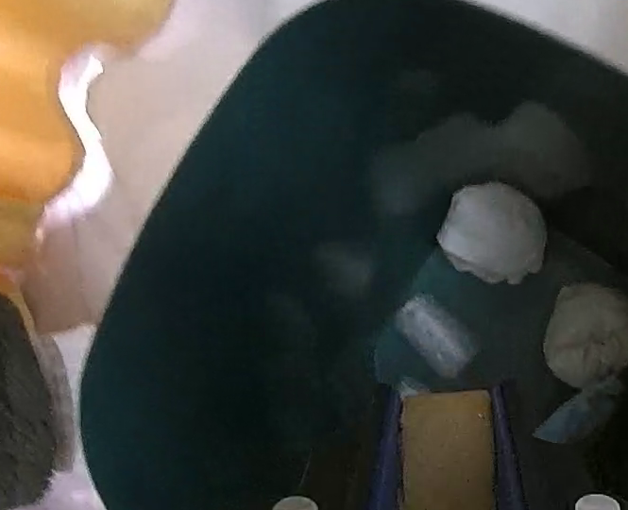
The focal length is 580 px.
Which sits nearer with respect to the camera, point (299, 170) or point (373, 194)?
point (299, 170)

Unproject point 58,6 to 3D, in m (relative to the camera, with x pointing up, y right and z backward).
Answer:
(0.240, -0.268, -0.504)

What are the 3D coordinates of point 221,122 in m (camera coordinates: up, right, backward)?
(0.043, -0.032, -0.189)

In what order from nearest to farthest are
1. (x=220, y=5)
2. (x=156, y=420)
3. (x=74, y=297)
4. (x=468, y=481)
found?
(x=468, y=481) → (x=156, y=420) → (x=220, y=5) → (x=74, y=297)

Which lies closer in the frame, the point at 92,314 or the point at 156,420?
the point at 156,420

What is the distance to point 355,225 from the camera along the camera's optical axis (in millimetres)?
323

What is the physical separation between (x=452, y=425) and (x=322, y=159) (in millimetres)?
158

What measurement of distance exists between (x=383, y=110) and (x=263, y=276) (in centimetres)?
9.3

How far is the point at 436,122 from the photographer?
10.92 inches

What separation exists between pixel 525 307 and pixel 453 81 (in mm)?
215

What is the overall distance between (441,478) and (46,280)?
0.643 metres

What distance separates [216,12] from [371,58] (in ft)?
1.358

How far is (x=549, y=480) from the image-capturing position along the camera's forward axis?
0.081 m

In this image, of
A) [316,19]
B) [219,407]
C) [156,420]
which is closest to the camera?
[316,19]

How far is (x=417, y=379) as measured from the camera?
1.365 ft

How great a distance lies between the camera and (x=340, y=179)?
275 millimetres

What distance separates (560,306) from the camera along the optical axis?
366mm

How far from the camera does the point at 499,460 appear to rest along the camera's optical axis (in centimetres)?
9.2

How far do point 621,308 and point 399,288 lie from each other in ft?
0.516

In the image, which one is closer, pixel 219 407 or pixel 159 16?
pixel 219 407

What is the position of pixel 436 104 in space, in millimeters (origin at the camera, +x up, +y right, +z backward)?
(69, 55, -256)

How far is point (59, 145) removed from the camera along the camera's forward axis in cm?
59.7

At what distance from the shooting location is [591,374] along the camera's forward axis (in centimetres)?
34.7
